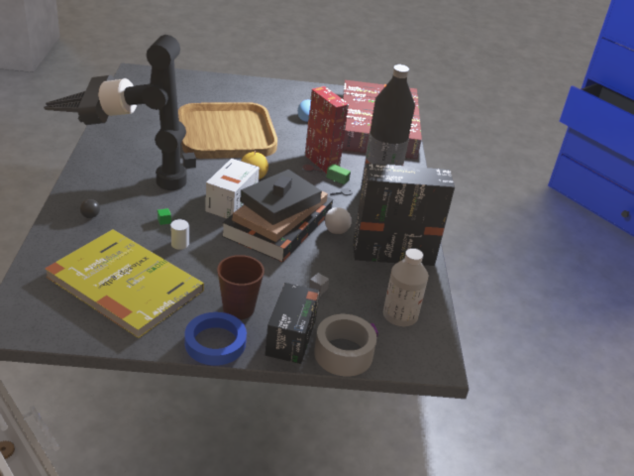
**Question:** How far do you reckon the spot at (353, 88) is from the box seen at (401, 212) (meters)?
**Answer:** 0.68

**Question:** Would the box seen at (401, 212) be farther from the viewpoint than the block seen at (338, 174)? Yes or no?
**Answer:** no

**Question:** Does the spot at (249, 147) appear closer to the camera than the spot at (222, 364) in this picture? Yes or no?
**Answer:** no

**Question:** Find the distance between the spot at (422, 48) and the camera. (Unit: meters)
**Answer:** 4.09

**Question:** How far from the camera would you say the spot at (394, 162) is (meters)?
**Answer:** 1.65

**Question:** Please tell me the depth of the spot at (365, 98) as seen from the camera. (Unit: meters)
**Answer:** 2.00

